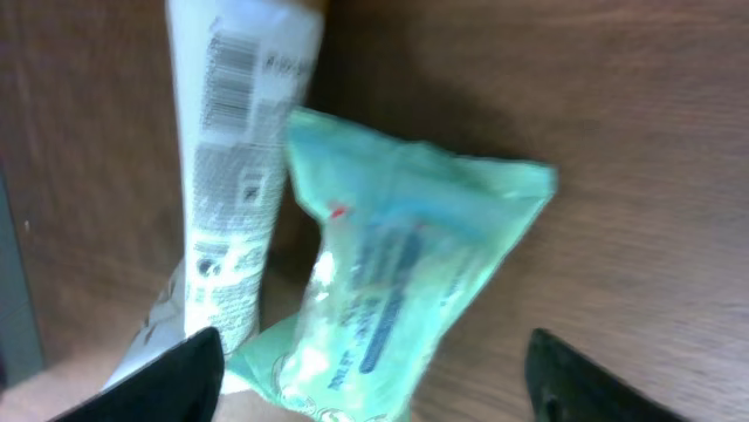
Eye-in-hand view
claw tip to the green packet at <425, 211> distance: 4 centimeters
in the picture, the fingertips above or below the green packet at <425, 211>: below
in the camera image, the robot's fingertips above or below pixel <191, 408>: above
